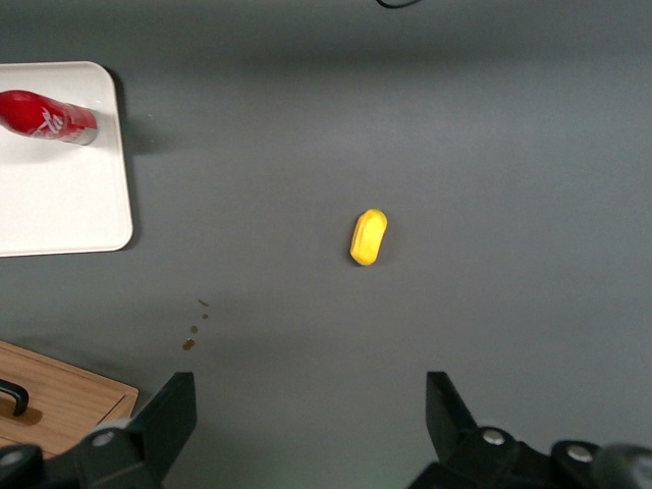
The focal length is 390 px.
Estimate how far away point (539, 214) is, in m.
0.621
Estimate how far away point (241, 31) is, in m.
0.554
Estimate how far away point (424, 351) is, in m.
0.648
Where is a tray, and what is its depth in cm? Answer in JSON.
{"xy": [64, 194], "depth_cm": 57.5}
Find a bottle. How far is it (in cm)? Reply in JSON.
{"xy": [31, 114], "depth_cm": 44.1}
